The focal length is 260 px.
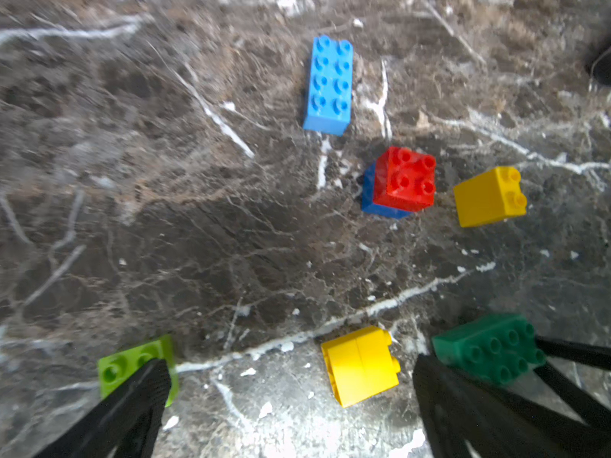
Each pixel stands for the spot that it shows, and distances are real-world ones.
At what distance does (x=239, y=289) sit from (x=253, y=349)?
3.6 cm

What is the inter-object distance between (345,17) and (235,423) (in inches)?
12.10

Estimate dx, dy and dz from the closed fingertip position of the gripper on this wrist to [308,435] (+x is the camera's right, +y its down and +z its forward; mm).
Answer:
(8, 71, 65)

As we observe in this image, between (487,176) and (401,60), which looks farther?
(401,60)

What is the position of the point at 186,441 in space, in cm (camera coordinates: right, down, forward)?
(-6.9, 11.4, 14.6)

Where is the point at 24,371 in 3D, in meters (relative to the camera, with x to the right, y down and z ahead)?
(-0.157, 0.075, 0.134)

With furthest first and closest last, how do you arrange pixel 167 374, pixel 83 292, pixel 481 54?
pixel 481 54 > pixel 83 292 > pixel 167 374

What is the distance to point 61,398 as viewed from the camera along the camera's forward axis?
0.136 m

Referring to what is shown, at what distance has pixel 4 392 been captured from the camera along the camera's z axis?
0.426 ft

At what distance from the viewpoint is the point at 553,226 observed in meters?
0.234

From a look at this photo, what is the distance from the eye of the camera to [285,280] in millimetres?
175

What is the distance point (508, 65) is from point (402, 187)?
21.3cm

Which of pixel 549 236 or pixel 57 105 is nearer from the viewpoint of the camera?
pixel 57 105

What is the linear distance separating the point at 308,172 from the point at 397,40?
0.153 m

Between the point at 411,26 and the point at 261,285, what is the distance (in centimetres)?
25.9

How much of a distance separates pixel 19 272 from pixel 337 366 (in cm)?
19.7

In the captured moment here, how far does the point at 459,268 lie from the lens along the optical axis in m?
0.207

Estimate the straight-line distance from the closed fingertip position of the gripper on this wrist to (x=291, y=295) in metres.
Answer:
0.079

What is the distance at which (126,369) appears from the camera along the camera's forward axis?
0.420 feet

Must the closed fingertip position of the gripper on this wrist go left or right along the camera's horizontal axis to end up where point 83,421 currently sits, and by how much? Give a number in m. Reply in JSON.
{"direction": "left", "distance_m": 0.049}

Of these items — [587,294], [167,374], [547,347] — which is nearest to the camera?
[167,374]

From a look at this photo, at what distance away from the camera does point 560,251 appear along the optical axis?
23.1 cm

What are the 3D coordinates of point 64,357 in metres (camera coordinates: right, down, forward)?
(-0.139, 0.069, 0.139)

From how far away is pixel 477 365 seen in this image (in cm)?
16.6

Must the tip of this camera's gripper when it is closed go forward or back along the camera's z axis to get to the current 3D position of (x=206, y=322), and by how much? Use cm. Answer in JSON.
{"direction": "forward", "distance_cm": 6.3}

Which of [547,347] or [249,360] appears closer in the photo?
[249,360]

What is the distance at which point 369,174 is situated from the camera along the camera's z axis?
19.1 cm
